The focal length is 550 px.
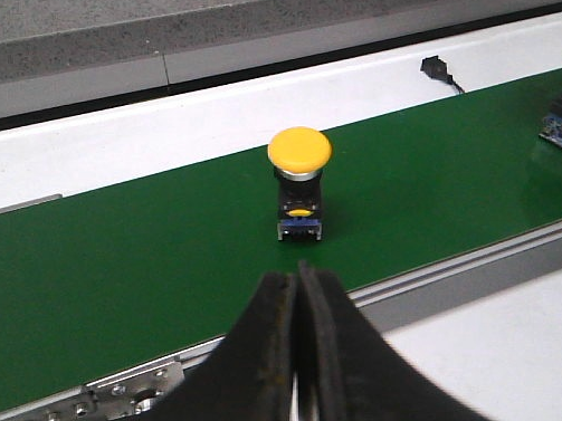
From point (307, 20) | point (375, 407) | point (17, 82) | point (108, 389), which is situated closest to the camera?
point (375, 407)

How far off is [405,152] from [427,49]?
0.27 m

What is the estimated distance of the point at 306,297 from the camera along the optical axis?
4.28 inches

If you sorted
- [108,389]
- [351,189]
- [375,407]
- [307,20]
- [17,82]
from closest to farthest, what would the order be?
[375,407] → [108,389] → [351,189] → [17,82] → [307,20]

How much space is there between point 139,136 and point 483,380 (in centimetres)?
37.5

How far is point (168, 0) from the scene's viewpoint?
53.2 centimetres

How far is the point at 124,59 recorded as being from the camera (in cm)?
53.9

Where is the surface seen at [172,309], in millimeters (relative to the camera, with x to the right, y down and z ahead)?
(-66, 60, 340)

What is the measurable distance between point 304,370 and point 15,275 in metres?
0.30

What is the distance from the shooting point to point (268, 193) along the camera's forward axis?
0.40 meters

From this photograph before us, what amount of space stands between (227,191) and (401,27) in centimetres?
34.9

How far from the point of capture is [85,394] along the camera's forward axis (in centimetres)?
31.0

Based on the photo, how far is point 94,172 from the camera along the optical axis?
514 millimetres

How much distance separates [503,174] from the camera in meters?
0.41

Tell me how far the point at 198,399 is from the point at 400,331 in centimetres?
35.2

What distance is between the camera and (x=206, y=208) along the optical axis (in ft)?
1.29

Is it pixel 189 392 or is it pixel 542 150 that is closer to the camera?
pixel 189 392

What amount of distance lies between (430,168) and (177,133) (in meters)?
0.26

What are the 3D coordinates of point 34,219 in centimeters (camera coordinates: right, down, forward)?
(-17.2, 0.6, 39.0)

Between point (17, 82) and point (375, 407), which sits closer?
point (375, 407)

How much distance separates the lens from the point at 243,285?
1.149 ft

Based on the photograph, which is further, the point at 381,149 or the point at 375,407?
the point at 381,149

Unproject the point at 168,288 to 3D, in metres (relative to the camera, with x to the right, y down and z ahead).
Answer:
(-0.071, 0.049, 0.351)
